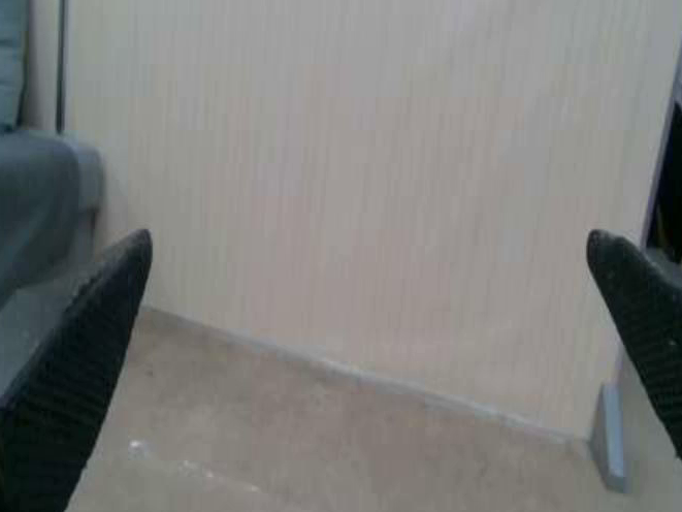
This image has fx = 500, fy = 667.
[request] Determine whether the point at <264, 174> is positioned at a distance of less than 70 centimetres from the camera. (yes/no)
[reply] No.
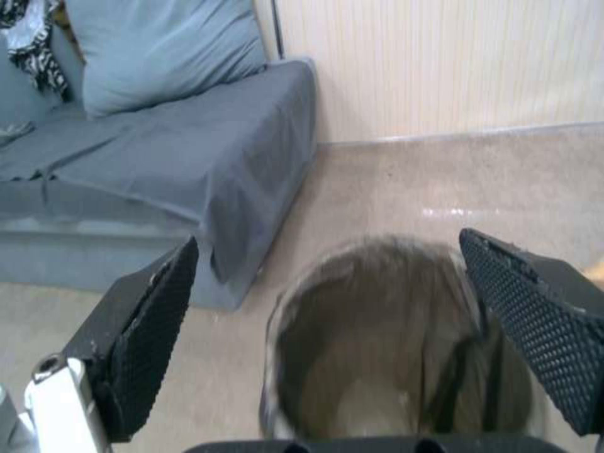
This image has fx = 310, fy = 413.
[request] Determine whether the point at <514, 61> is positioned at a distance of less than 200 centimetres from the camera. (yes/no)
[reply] Yes.
